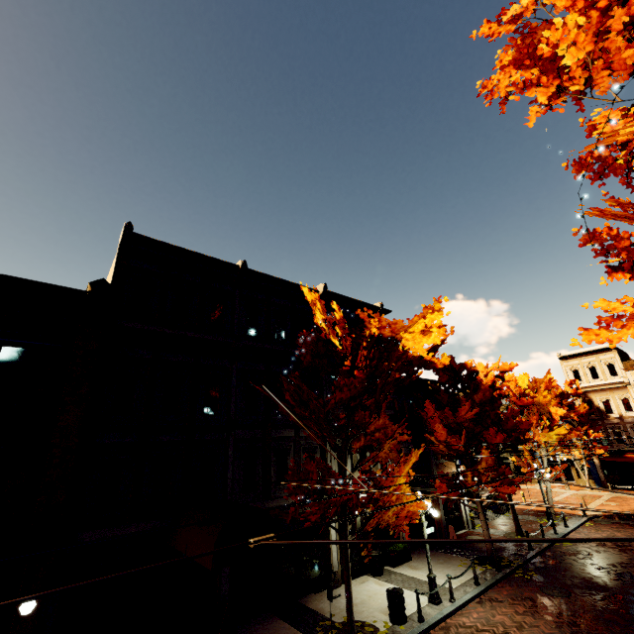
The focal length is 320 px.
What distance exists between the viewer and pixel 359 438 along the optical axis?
12828 millimetres

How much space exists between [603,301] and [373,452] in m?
8.46

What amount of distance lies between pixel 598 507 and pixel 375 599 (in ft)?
80.2

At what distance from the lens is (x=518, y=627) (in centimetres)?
1038

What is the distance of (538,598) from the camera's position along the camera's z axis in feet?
39.6

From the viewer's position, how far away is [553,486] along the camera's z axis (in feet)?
116

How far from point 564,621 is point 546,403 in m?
16.5

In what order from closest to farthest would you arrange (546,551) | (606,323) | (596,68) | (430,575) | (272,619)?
(596,68)
(606,323)
(272,619)
(430,575)
(546,551)

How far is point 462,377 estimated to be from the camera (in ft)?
60.6

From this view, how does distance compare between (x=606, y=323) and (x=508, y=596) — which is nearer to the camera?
(x=606, y=323)

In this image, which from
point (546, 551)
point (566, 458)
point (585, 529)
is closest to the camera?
point (546, 551)

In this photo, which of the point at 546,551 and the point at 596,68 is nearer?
the point at 596,68

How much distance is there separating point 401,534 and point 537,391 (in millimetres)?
15465

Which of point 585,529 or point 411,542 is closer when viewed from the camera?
point 411,542

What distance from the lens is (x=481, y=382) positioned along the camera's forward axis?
16625 mm

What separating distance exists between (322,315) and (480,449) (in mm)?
12251

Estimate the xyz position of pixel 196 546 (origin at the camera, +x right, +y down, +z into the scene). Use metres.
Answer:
(-3.39, 6.45, 8.92)

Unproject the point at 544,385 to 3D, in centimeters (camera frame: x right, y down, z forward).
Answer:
(1660, 503, 2314)

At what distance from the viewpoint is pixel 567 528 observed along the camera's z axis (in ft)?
65.7

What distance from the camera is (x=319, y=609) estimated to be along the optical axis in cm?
1195

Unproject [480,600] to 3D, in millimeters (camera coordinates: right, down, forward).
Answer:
(6303, 10912, 12188)

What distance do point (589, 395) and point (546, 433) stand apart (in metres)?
20.3

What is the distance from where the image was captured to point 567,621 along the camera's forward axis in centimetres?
1054
